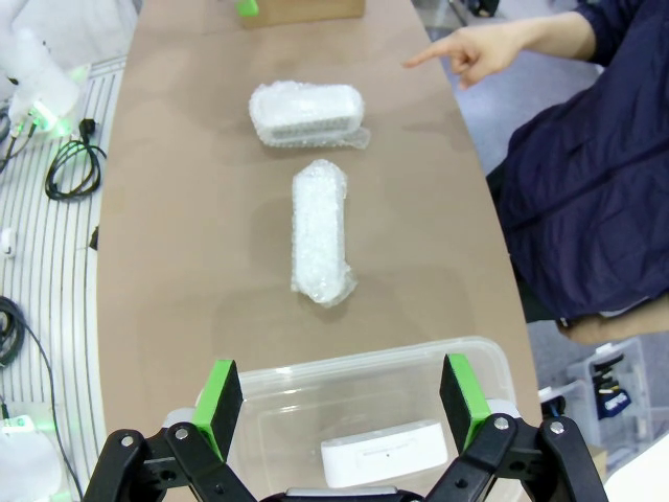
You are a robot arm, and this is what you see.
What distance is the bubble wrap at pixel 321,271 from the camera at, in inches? 16.3
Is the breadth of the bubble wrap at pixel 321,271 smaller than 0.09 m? yes
